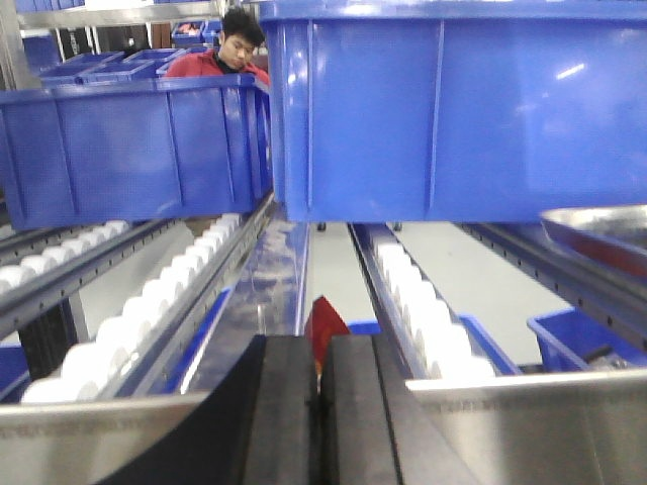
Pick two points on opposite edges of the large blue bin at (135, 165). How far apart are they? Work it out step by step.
Real size ~ 16.9 cm
Endpoints: (129, 83), (140, 219)
Size in the image = sqrt((140 - 129)**2 + (219 - 83)**2) = 136 px
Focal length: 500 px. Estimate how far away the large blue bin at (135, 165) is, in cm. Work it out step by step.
Depth = focal length * real size / size in the image = 500 * 16.9 / 136 = 62.1 cm
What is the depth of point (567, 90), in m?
0.40
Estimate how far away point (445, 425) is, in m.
0.17
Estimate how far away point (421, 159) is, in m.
0.42
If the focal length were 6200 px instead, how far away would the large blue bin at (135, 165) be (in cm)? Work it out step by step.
Depth = focal length * real size / size in the image = 6200 * 16.9 / 136 = 770.4 cm
